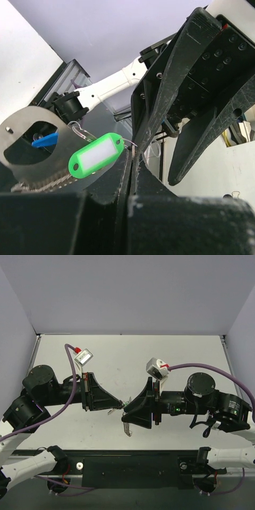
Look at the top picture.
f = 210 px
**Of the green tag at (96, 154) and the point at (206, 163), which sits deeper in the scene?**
point at (206, 163)

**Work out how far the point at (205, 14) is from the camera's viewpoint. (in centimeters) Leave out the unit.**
13.7

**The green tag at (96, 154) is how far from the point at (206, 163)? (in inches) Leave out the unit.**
103.2

